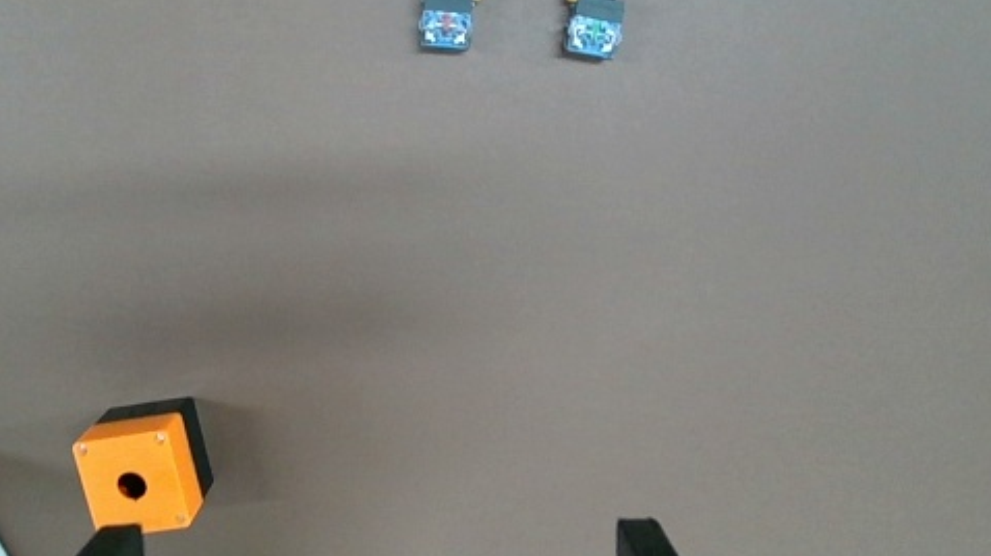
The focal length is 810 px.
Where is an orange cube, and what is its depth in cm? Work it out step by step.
Location: (142, 469)
Edges: (130, 405), (156, 531)
Span in pixels = √((156 - 130)² + (531 - 405)²) = 129 px
Physical span ≈ 9.9 cm
Depth = focal length × physical span / span in pixels = 810 × 9.9 / 129 = 62.2 cm
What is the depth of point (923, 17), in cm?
56.0
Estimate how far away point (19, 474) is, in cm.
64.9
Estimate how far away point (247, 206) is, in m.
0.598
